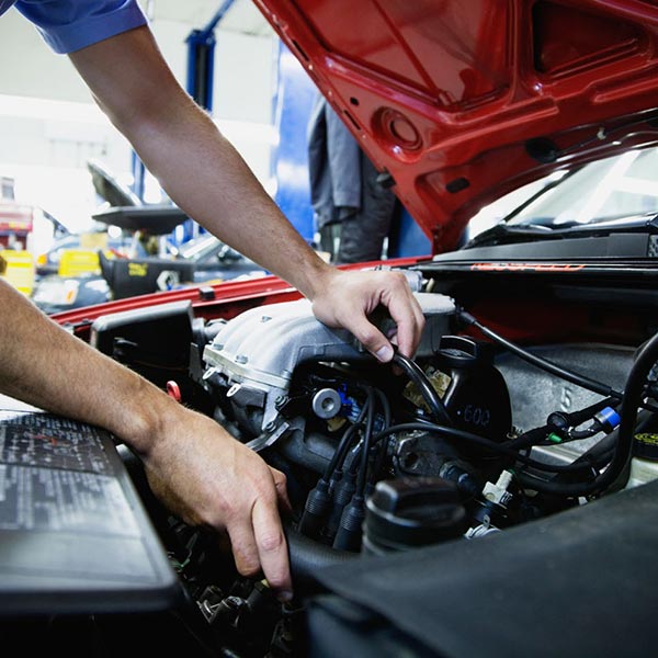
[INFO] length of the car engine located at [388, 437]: 2.5 feet.
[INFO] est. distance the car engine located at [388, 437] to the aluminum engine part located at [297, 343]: 0.6 feet.
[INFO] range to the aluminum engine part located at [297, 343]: 4.8 feet.
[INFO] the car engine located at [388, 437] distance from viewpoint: 4.6 feet.
